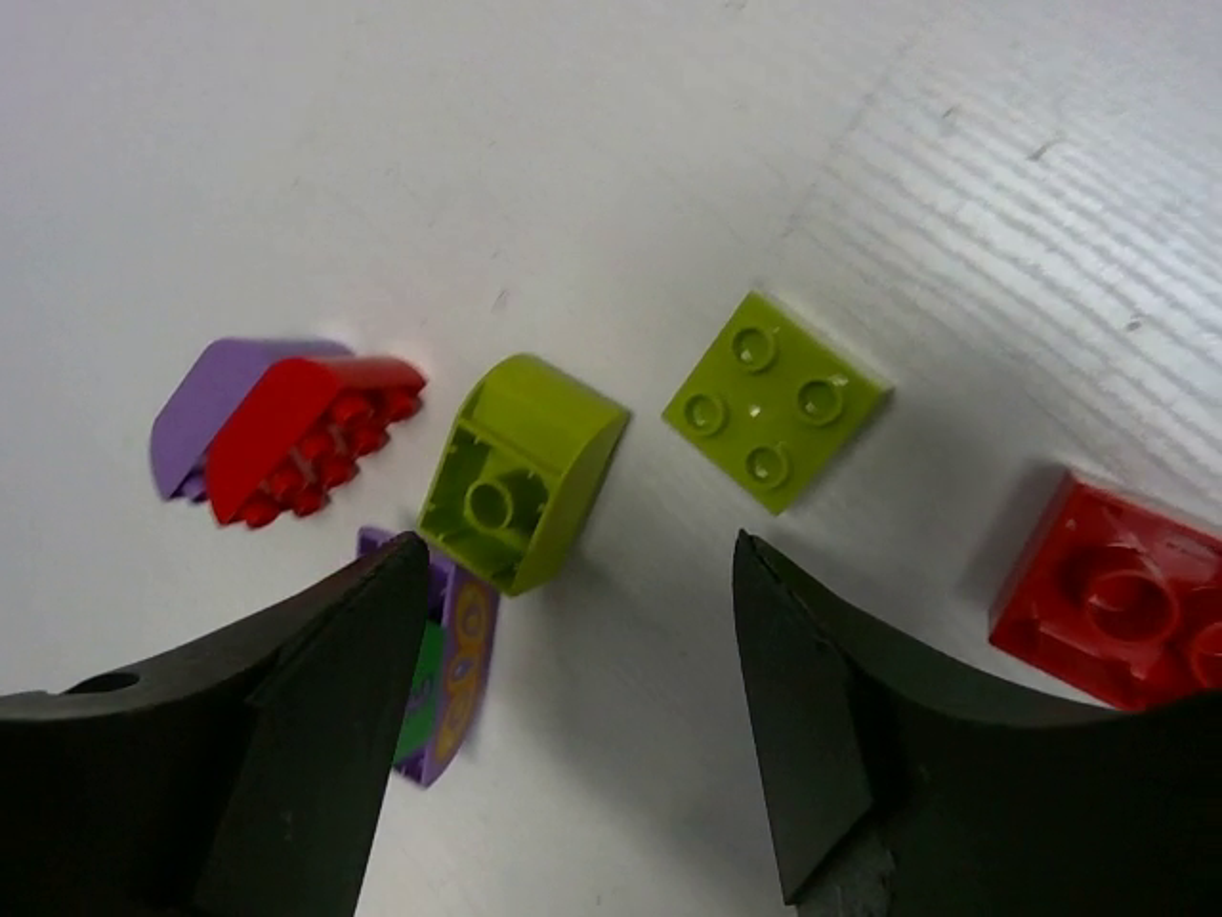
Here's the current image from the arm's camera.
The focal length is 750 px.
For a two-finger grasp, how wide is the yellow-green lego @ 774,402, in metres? About 0.031 m across.
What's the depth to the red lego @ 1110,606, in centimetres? Roughly 12.0 cm from the viewpoint.
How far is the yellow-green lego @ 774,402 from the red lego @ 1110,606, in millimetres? Somewhere around 65 mm.
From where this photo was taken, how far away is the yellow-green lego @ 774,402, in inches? It's 5.6 in away.
